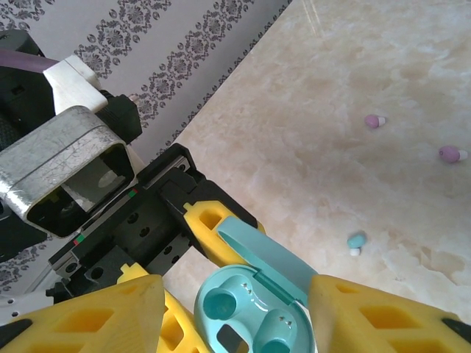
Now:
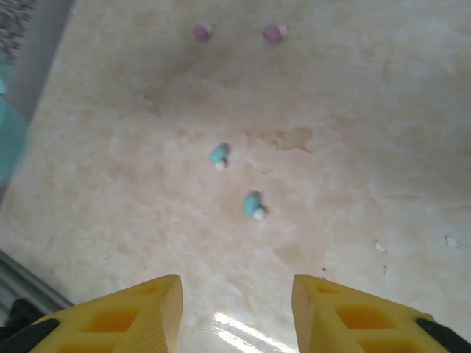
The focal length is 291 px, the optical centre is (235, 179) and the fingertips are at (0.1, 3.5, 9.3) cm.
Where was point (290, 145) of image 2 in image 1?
[434, 266]
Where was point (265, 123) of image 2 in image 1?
[413, 233]
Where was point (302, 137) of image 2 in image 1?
[451, 265]
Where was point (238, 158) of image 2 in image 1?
[374, 252]
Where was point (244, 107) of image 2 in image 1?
[395, 208]
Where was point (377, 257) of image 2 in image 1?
out of view
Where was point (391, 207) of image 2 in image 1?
out of view
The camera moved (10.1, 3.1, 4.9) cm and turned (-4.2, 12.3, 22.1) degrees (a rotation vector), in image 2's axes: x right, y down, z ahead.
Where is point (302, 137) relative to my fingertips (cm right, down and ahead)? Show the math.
Same point in image 1: (451, 265)
Lens distortion: small
Corrected for the turn = (451, 265) rotated by (4.2, -12.3, -22.1) degrees = (376, 169)
Parallax in x = 376 - 302 = 74 px
Pixels from centre = 376 - 235 = 141 px
Depth = (focal length × move right - pixels from centre × move ahead) / parallax = (291 × 10.1 - 141 × 4.9) / 74 = (2939.1 - 690.9) / 74 = 2248.2 / 74 = 30.4 cm
Right of the camera = (x - centre x) × depth / focal length = (302 - 235) × 30.4 / 291 = 7.0 cm
Down from the camera = (y - centre y) × depth / focal length = (137 - 179) × 30.4 / 291 = -4.4 cm
Offset = (right, down, depth) - fingertips = (7.0, -4.4, 30.4) - (0.1, 3.5, 9.3) = (6.9, -7.9, 21.1) cm
If I closed now, would that point be between the fingertips? no
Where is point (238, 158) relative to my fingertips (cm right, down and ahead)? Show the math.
Same point in image 1: (374, 252)
Lens distortion: small
Corrected for the turn = (374, 252) rotated by (4.2, -12.3, -22.1) degrees = (315, 184)
Parallax in x = 315 - 238 = 77 px
Pixels from centre = 315 - 235 = 80 px
Depth = (focal length × move right - pixels from centre × move ahead) / parallax = (291 × 10.1 - 80 × 4.9) / 77 = (2939.1 - 392) / 77 = 2547.1 / 77 = 33.1 cm
Right of the camera = (x - centre x) × depth / focal length = (238 - 235) × 33.1 / 291 = 0.3 cm
Down from the camera = (y - centre y) × depth / focal length = (158 - 179) × 33.1 / 291 = -2.4 cm
Offset = (right, down, depth) - fingertips = (0.3, -2.4, 33.1) - (0.1, 3.5, 9.3) = (0.2, -5.9, 23.8) cm
If I closed now, would that point be between the fingertips? no
